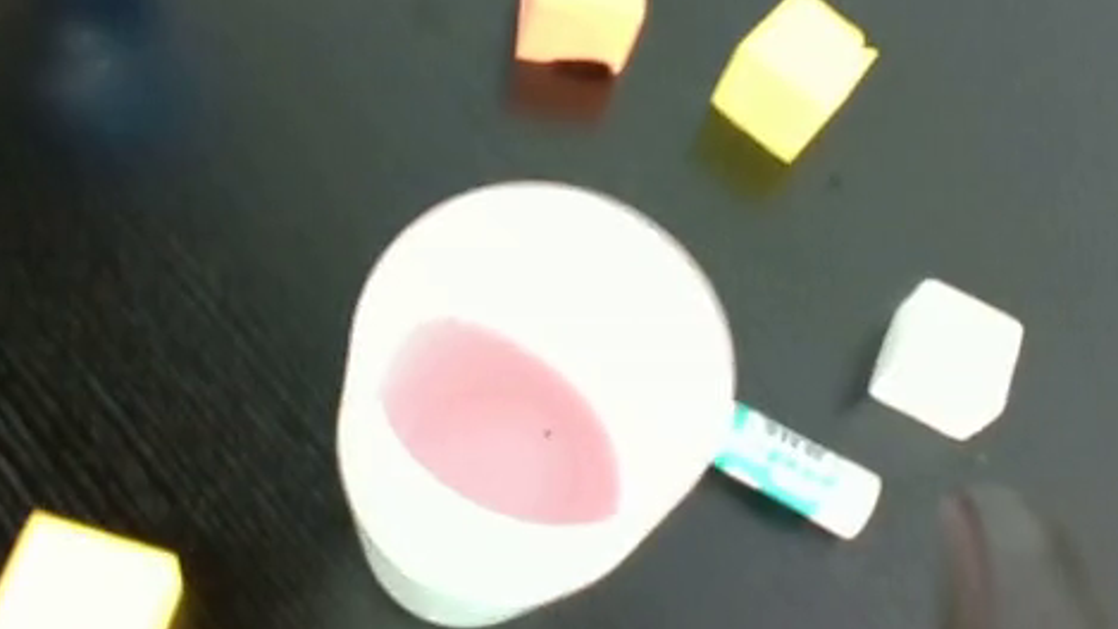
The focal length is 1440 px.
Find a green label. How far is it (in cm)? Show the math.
Location: (794, 470)
Edge pixels: (780, 504), (813, 441)
Size in pixels = √((813 − 780)² + (504 − 441)²) = 71 px
Real size ≈ 2.2 cm
Depth = focal length × real size / size in pixels = 1440 × 2.2 / 71 = 44.6 cm
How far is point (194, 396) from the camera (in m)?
0.40
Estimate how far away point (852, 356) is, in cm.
46.2
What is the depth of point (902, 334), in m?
0.46
